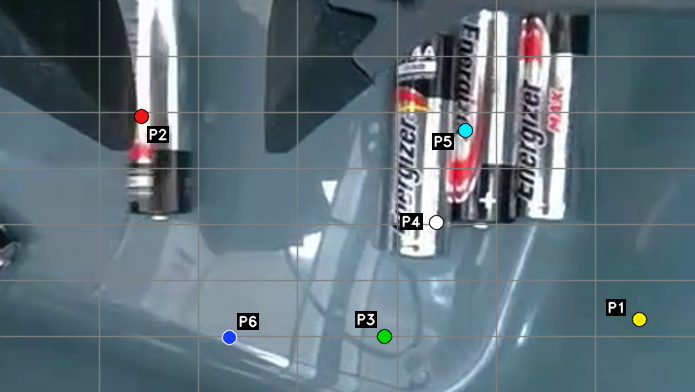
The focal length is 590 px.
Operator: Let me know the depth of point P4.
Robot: 13.5 cm
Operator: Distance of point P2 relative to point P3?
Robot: 7.6 cm
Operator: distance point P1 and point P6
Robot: 8.4 cm
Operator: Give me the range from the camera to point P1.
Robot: 12.0 cm
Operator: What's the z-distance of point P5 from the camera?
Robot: 13.5 cm
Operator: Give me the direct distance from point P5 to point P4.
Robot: 2.1 cm
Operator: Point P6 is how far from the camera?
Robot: 13.6 cm
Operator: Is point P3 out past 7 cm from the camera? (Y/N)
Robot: Y
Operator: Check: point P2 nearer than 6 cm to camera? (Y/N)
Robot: N
